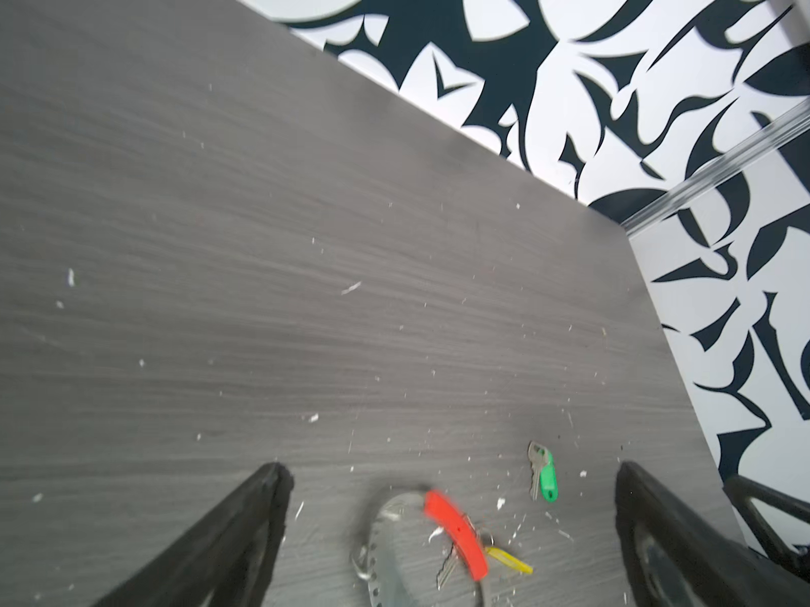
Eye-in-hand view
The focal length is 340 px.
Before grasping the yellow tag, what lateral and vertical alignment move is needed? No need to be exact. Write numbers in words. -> Two inches to the right / nine inches down
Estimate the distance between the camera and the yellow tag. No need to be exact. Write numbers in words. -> Twelve inches
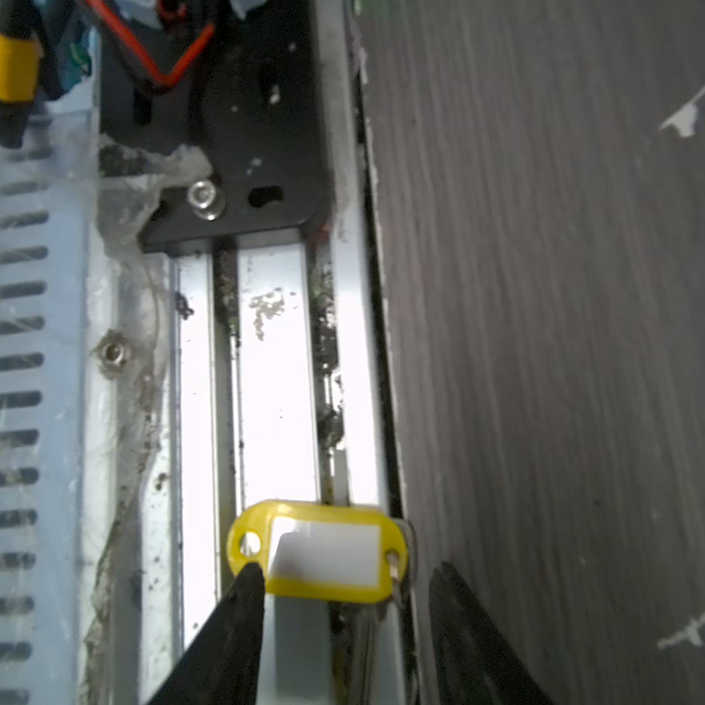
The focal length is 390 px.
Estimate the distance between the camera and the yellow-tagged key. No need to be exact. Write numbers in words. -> Four inches
